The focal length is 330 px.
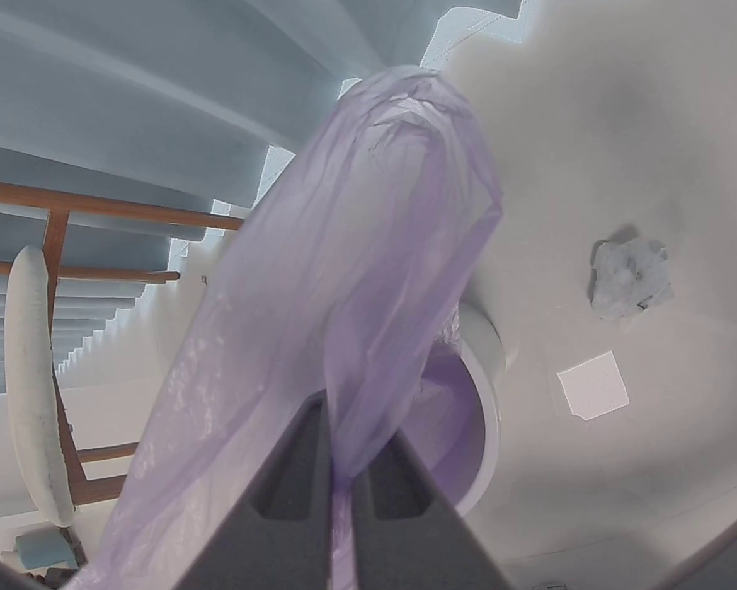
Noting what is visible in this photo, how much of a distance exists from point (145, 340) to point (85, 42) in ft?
3.183

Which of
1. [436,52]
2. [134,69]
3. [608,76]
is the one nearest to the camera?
[134,69]

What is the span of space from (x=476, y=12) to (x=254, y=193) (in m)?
0.564

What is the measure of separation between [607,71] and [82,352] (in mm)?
2139

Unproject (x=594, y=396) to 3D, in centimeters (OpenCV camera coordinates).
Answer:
(29.7, 14.5, 38.9)

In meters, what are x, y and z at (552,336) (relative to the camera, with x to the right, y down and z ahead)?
(0.245, 0.063, 0.417)

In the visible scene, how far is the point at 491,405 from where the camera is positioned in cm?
23.1

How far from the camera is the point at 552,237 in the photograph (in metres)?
0.411

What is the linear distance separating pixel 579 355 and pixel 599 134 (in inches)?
11.77

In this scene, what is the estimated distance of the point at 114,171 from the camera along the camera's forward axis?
15.58 inches

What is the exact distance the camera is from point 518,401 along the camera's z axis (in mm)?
440

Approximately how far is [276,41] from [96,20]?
0.252m

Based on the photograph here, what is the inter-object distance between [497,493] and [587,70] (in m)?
0.633

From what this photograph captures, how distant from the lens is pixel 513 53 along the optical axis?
409mm

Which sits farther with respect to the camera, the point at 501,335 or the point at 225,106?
the point at 501,335

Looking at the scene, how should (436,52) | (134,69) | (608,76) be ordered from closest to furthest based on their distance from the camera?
(134,69)
(608,76)
(436,52)

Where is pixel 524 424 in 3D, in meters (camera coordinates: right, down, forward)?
(0.217, 0.186, 0.436)

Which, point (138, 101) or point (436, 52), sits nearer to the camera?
point (138, 101)

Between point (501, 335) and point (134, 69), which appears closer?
point (134, 69)

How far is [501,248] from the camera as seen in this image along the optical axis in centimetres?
44.9

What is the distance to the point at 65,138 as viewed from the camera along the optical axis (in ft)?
1.009

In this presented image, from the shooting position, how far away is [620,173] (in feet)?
1.172

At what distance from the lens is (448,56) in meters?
0.463
